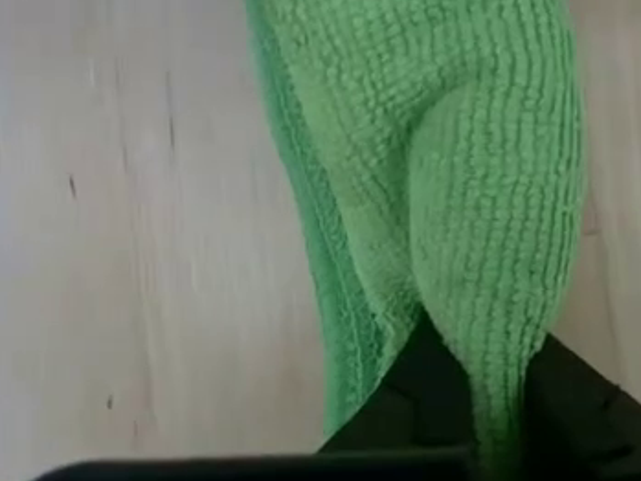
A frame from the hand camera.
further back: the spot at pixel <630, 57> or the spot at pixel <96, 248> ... the spot at pixel <96, 248>
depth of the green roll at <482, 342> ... 3.4 inches
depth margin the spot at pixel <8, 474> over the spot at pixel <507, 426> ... 1.6 inches
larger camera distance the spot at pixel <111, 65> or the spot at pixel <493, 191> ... the spot at pixel <111, 65>
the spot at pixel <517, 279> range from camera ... 3.4 inches
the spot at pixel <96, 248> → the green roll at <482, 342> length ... 2.7 inches
